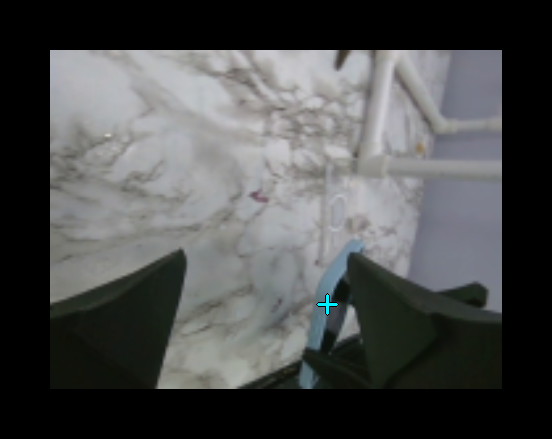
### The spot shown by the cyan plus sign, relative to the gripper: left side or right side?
Right.

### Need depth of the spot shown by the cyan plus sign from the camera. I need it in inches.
7.8 inches.

